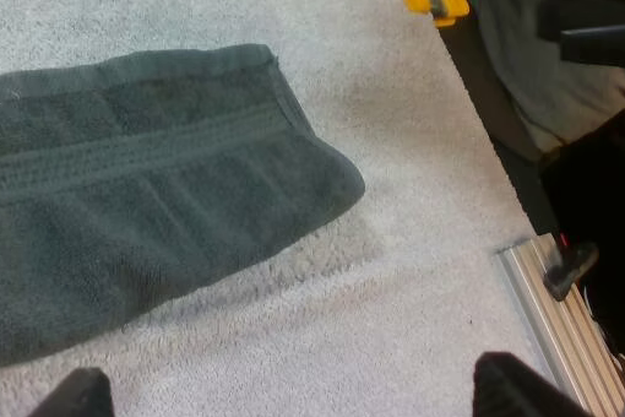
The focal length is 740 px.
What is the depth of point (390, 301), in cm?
51.5
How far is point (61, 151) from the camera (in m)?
0.38
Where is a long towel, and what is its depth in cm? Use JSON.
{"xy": [93, 189], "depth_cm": 37.6}
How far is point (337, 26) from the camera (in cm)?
61.0
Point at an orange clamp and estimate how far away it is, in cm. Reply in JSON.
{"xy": [433, 0], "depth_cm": 72.3}
